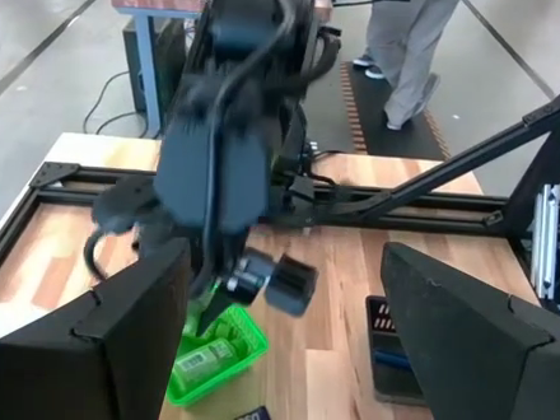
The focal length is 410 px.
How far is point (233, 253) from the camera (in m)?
0.256
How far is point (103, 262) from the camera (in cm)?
56.6
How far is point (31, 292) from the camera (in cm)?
52.6
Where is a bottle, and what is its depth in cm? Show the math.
Location: (213, 358)
Edges: (194, 351), (210, 377)
Span in pixels = √((210 − 194)² + (377 − 351)²) = 31 px
Actual span ≈ 3.1 cm
Distance from the camera = focal length × actual span ÷ span in pixels = 410 × 3.1 ÷ 31 = 41.0 cm
